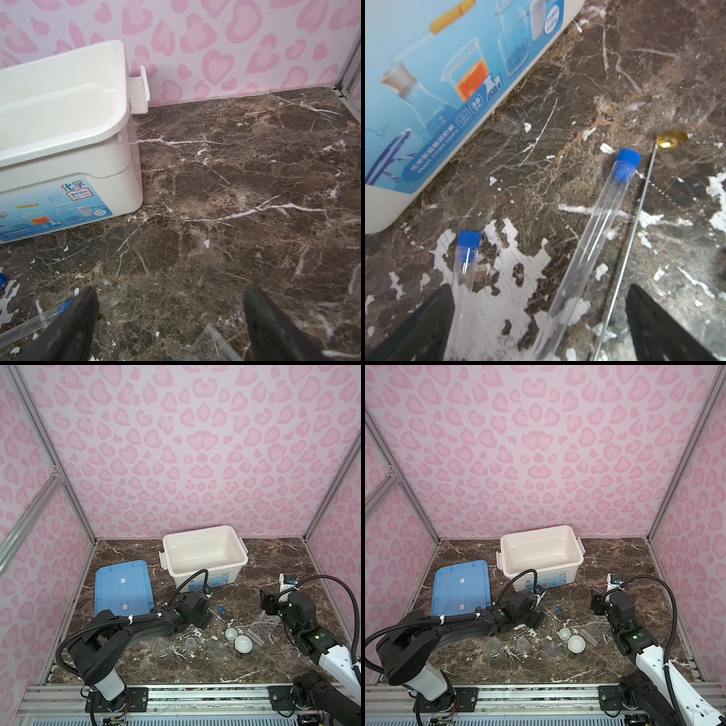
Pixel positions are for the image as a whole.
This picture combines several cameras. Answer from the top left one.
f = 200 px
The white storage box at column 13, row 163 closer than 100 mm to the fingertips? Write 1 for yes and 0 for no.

0

